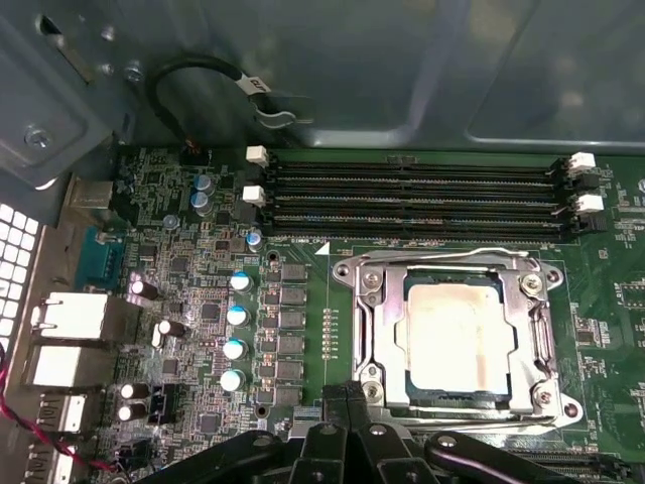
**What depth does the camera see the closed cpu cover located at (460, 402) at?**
Approximately 16.1 centimeters

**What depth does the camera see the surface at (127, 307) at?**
Approximately 16.8 centimeters

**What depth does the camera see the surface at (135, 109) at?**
Approximately 16.5 centimeters

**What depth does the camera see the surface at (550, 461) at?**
Approximately 15.5 centimeters

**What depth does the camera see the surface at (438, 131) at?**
Approximately 18.8 centimeters

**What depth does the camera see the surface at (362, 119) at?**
Approximately 18.4 centimeters

